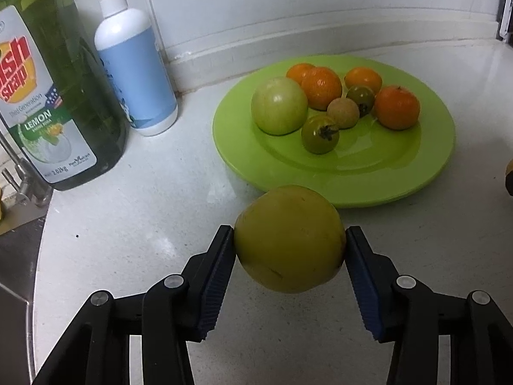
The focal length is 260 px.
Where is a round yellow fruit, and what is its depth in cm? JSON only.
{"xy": [290, 238], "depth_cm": 9.8}
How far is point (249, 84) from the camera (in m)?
0.273
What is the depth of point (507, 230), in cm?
14.5
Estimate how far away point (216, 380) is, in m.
0.104
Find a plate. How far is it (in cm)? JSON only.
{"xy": [434, 169], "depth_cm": 17.1}
